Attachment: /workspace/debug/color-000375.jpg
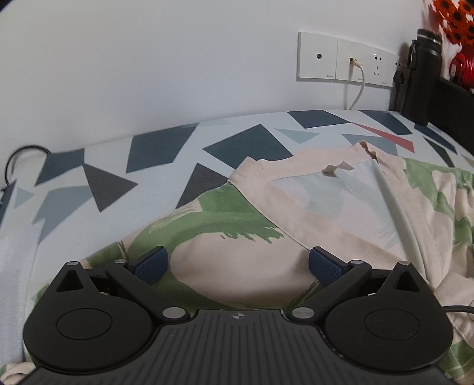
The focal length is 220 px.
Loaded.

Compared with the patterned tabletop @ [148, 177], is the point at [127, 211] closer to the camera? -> yes
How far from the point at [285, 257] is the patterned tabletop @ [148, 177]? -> approx. 17.0 centimetres
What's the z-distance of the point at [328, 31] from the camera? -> approx. 29.7 centimetres
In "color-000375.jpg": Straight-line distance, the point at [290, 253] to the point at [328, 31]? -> approx. 39.8 centimetres
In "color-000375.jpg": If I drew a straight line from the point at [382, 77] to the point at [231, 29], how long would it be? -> approx. 36.1 centimetres
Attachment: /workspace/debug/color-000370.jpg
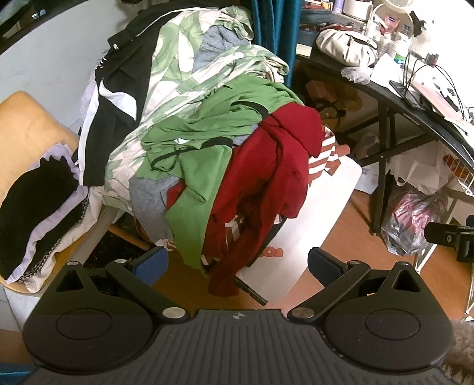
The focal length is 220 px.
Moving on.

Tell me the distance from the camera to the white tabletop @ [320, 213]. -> approx. 53.4 centimetres
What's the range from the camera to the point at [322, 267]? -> approx. 11.2 centimetres
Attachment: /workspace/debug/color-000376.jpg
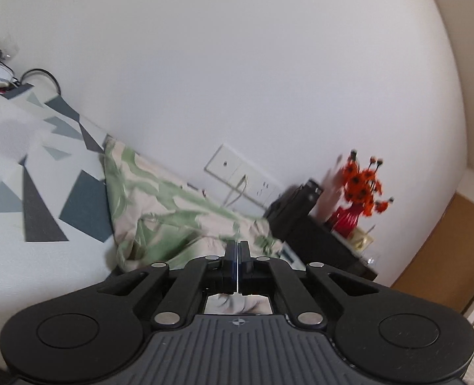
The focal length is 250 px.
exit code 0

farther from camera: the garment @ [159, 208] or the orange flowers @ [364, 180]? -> the orange flowers
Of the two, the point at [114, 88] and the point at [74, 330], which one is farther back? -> the point at [114, 88]
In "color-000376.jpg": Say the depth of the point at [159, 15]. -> approx. 48.6 centimetres
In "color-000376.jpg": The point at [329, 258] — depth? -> approx. 77.0 centimetres
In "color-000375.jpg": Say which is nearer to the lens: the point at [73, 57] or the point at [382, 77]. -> the point at [73, 57]
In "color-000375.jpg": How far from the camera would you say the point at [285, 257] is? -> approx. 15.1 centimetres
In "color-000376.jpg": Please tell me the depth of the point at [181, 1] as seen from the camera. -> approx. 48.2 centimetres
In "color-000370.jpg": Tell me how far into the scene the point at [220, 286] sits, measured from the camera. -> approx. 46.7 centimetres
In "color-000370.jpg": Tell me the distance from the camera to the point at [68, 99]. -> approx. 127.5 centimetres
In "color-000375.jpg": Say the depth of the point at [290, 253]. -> approx. 15.3 centimetres
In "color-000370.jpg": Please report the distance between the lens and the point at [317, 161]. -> approx. 54.4 centimetres
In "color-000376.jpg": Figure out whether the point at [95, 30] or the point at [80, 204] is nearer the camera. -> the point at [80, 204]
